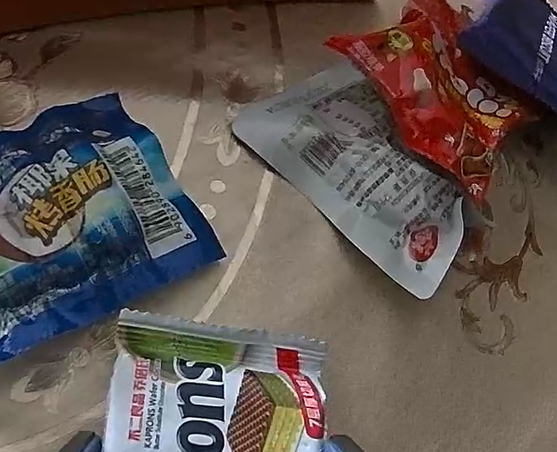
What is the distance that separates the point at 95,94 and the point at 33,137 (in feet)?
0.103

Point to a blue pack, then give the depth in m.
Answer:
(46, 229), 0.152 m

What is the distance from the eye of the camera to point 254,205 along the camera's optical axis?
7.61 inches

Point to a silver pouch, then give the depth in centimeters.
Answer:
(364, 180), 19.4 centimeters

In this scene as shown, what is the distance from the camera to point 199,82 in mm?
207

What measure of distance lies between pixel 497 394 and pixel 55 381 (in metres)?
0.142

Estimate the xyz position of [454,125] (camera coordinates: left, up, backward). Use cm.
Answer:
(-6.1, 3.6, -20.2)

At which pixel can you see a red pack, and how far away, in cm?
(438, 99), 20.4 cm

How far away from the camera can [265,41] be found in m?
0.224

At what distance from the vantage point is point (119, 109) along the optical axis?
189mm

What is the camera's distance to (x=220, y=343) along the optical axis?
14.5 centimetres

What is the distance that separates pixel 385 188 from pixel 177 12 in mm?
102

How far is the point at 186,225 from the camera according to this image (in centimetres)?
17.5

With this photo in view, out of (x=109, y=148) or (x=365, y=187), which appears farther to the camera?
(x=365, y=187)

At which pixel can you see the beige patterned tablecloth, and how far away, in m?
(536, 360), 0.204 m

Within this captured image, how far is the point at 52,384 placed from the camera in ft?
0.493

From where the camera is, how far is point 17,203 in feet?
0.505

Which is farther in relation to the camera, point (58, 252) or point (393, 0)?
point (393, 0)

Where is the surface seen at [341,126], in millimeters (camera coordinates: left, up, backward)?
(-22, 34, -205)

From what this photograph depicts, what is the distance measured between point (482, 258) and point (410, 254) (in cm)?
3.7

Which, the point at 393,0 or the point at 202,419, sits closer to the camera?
the point at 202,419
